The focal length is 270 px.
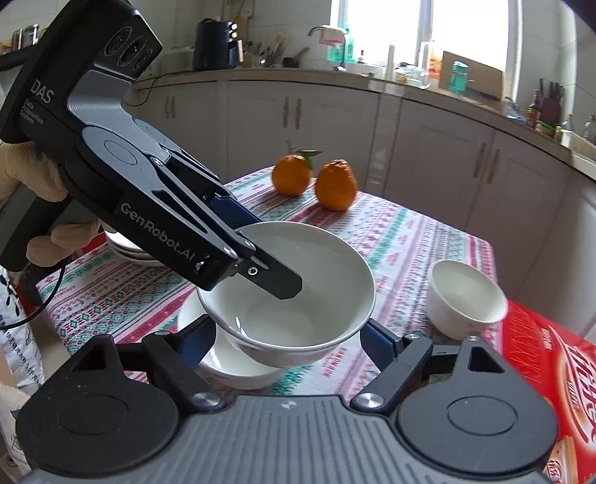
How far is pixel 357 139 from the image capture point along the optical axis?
104.0 centimetres

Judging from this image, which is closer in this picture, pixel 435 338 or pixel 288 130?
pixel 435 338

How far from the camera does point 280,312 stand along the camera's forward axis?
0.587 ft

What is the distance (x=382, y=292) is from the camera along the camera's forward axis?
33.8 cm

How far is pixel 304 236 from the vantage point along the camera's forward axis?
0.620 ft

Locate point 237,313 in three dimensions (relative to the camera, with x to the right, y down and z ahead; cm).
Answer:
(-3.1, 3.5, 16.5)

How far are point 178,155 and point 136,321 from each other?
0.190 meters

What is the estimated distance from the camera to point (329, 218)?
48.8 cm

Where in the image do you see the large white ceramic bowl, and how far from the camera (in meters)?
(329, 288), 0.178 meters

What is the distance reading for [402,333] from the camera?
0.930ft

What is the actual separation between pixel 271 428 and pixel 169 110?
5.983ft

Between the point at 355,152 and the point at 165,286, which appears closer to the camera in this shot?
the point at 165,286

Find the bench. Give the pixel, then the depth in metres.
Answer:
(409, 238), 0.458 metres

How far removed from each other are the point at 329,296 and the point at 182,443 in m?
0.142

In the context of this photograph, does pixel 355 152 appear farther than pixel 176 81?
No

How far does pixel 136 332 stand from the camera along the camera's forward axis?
0.251 metres

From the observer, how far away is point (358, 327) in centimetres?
12.5

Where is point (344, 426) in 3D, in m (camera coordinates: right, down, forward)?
(0.011, 0.034, 0.047)

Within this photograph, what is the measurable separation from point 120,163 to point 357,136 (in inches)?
43.50
